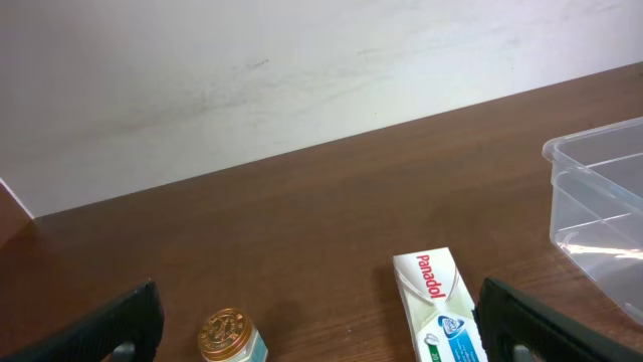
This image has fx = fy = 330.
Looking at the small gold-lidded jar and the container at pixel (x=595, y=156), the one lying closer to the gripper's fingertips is the small gold-lidded jar.
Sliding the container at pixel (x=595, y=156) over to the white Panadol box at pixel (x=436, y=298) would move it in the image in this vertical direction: down.
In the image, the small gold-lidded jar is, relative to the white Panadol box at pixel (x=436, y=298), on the left.
